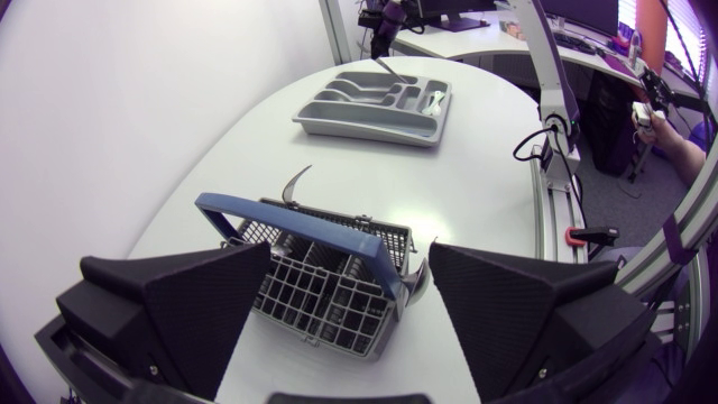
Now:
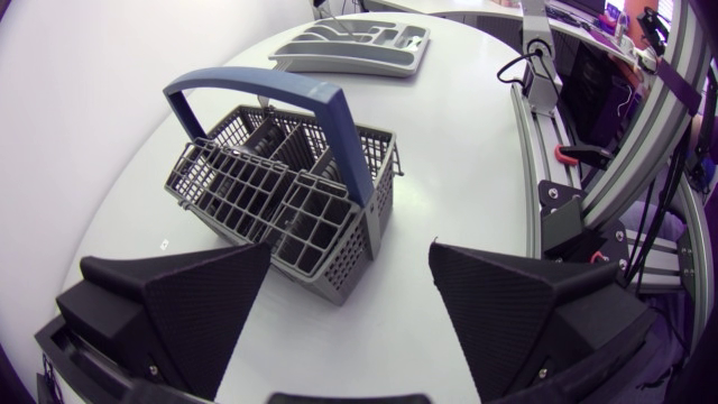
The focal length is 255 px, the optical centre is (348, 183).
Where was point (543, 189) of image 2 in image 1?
hidden
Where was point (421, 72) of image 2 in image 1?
[443, 139]
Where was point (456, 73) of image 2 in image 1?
[476, 137]
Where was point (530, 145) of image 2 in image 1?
[542, 226]
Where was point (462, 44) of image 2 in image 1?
[482, 97]
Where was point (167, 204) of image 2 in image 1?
hidden
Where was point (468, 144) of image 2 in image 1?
[485, 224]
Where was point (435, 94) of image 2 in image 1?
[456, 166]
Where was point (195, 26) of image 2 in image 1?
[216, 76]
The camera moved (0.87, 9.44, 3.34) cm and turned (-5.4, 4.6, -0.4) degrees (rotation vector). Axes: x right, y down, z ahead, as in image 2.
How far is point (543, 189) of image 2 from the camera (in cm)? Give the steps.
In image 1: hidden, so can't triangulate
Depth by eye ~ 24.4 cm
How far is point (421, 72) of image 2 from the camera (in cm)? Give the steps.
In image 1: (443, 139)
Lens distortion: too large to triangulate
Depth by eye ~ 50.5 cm
